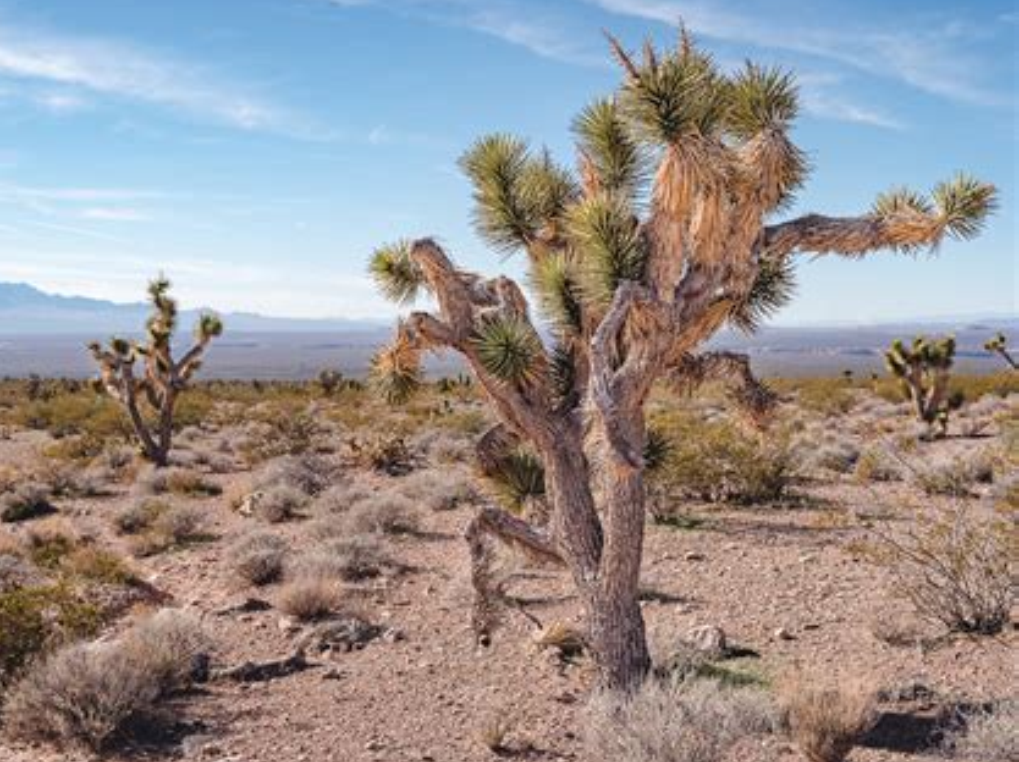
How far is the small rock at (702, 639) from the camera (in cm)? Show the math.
Edges: (680, 641), (727, 641)
Actual size ≈ 39.2 cm
Size in pixels = 727 − 680 = 47 px
Focal length ≈ 990 px
Depth = focal length × actual size ÷ size in pixels = 990 × 39.2 ÷ 47 = 825.7 cm
